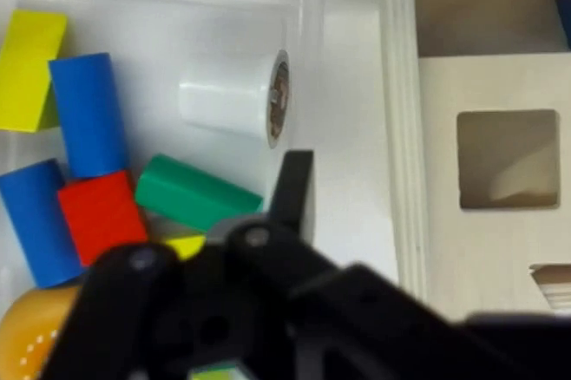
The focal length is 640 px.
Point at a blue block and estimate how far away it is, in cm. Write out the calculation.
Pixel: (30, 186)
Endpoints: (24, 168), (68, 280)
Span in pixels = sqrt((68 - 24)^2 + (280 - 168)^2) = 120 px
Real span ≈ 6.2 cm
Distance from the camera = focal length * real span / span in pixels = 640 * 6.2 / 120 = 33.1 cm
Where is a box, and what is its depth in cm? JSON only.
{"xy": [562, 225], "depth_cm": 22.7}
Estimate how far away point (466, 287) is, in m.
0.230
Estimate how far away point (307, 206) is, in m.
0.135
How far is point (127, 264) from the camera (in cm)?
10.4
